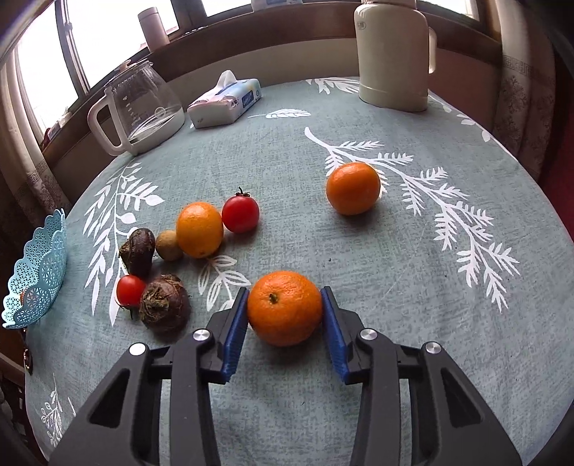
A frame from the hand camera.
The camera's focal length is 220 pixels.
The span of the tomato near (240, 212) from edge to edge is 3.0 centimetres.
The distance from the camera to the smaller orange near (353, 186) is 14.3 centimetres.
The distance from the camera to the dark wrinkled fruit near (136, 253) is 14.8 centimetres.
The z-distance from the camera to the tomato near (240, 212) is 16.0 centimetres.
